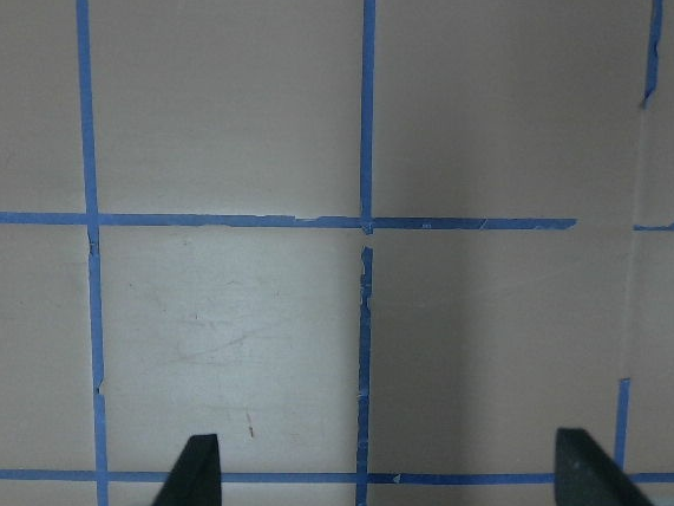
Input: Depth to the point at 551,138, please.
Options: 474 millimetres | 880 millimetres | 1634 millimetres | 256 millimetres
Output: 474 millimetres
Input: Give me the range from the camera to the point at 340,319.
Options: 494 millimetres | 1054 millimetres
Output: 494 millimetres
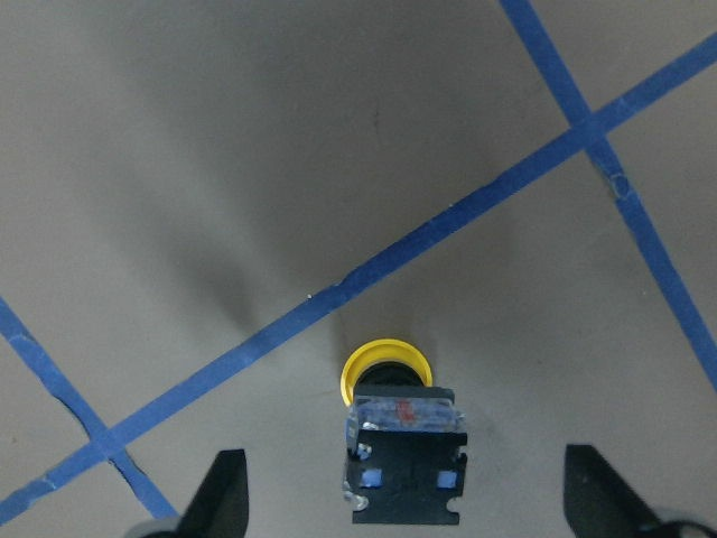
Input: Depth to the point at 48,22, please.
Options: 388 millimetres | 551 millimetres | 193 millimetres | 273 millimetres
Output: 193 millimetres
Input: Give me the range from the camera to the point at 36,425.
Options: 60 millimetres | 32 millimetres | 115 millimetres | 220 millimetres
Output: 220 millimetres
